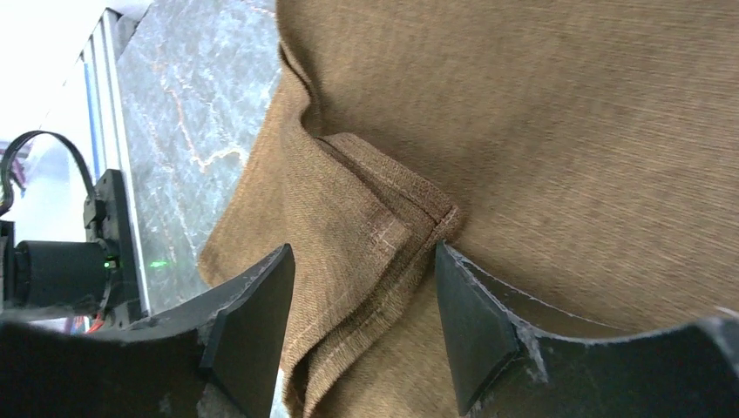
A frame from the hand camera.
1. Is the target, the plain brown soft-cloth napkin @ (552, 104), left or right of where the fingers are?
right
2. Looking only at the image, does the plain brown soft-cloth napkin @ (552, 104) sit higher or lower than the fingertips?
higher
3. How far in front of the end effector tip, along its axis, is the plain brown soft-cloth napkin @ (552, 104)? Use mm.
35 mm
